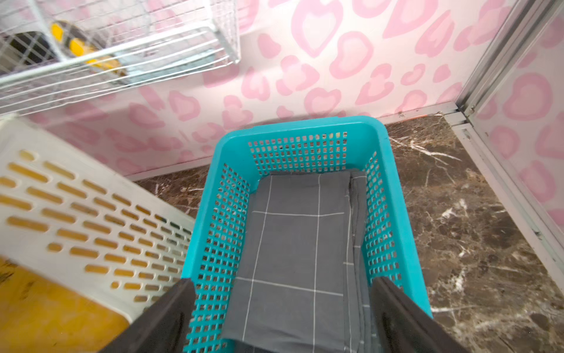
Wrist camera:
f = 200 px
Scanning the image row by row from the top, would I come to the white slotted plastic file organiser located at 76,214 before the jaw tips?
Yes.

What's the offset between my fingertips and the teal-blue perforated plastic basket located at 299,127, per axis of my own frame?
1 in to the right, then 1 in up, then 10 in forward.

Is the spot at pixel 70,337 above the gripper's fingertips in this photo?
No.

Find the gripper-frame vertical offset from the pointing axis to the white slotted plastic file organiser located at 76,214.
1 in down.

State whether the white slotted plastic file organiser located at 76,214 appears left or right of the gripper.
Left.

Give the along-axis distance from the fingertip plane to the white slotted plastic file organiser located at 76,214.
4 in.

